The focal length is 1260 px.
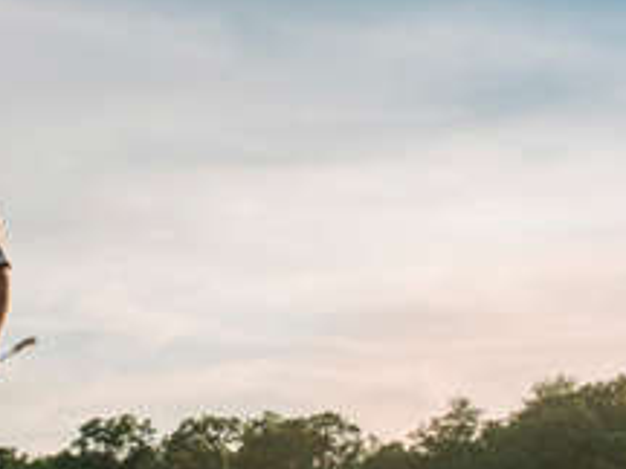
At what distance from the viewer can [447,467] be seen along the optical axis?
60.7m

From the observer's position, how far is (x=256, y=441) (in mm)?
68141

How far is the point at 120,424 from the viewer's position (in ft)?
253

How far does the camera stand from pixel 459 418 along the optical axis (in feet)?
239

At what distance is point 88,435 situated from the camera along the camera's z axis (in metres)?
77.1

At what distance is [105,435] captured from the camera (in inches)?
3029

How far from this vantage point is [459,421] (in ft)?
238
